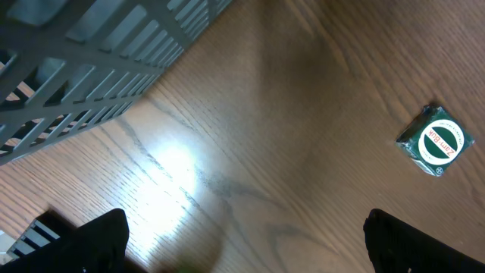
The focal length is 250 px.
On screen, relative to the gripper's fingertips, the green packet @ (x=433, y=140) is higher.
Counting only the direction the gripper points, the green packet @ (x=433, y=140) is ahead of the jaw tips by 0.199m.
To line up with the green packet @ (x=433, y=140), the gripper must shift right.
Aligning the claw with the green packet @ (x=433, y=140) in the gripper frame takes 0.234m right and 0.064m down.
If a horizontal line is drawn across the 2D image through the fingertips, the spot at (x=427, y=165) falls above it.
